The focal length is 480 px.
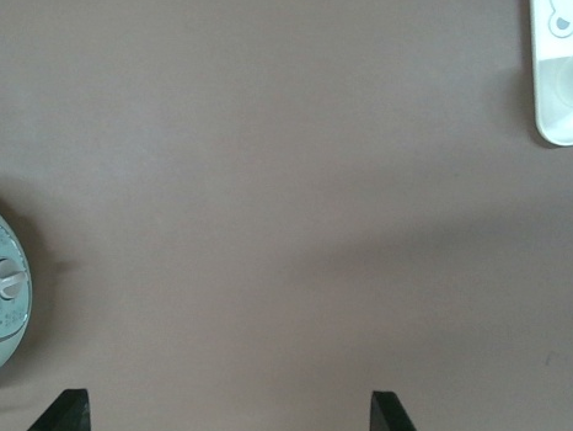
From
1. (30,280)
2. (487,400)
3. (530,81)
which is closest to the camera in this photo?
(30,280)

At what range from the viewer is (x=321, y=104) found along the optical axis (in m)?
0.538

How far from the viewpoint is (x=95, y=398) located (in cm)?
55.7

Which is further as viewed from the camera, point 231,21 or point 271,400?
point 271,400

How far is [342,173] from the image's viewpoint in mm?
548

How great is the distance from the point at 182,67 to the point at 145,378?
0.365 metres

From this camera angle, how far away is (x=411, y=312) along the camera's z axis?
57.3cm

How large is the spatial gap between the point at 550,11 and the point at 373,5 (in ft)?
0.635

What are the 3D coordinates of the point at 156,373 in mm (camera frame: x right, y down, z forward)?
(-157, 191, 559)

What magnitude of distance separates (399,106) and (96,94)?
335 millimetres

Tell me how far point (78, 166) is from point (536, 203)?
0.528 metres

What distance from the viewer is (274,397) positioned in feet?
1.880

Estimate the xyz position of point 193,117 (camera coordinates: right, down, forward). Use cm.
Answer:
(-10.3, -10.8, 52.9)

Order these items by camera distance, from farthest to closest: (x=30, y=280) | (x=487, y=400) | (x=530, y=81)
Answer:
(x=487, y=400) > (x=530, y=81) > (x=30, y=280)

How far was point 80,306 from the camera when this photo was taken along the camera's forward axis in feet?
1.783

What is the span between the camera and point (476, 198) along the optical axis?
0.563m

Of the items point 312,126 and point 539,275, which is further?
point 539,275

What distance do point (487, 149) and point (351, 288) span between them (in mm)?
222

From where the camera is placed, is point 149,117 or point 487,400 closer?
point 149,117

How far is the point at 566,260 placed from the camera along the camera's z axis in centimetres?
57.9

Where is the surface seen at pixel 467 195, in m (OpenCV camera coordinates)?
(0.208, -0.023, 0.561)

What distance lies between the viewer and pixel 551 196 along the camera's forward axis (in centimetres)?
56.9

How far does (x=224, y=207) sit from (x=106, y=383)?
0.259 metres
